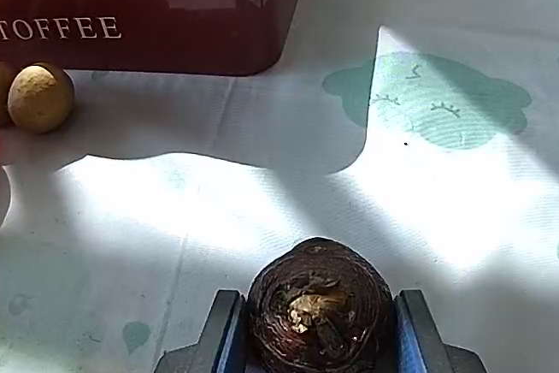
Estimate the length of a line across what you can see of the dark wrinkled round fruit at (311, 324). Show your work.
Real size ≈ 3.2 cm
Edge pixels: (260, 359), (381, 278)
Size in the image = sqrt((381 - 260)^2 + (359 - 278)^2) = 146 px
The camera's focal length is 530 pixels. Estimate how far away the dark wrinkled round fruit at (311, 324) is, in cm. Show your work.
Distance = focal length * real size / size in the image = 530 * 3.2 / 146 = 11.6 cm
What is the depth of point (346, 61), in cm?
19.2
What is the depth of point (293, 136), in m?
0.17
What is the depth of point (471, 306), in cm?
13.0
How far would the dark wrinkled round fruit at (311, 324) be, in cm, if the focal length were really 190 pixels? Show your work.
Distance = focal length * real size / size in the image = 190 * 3.2 / 146 = 4.2 cm
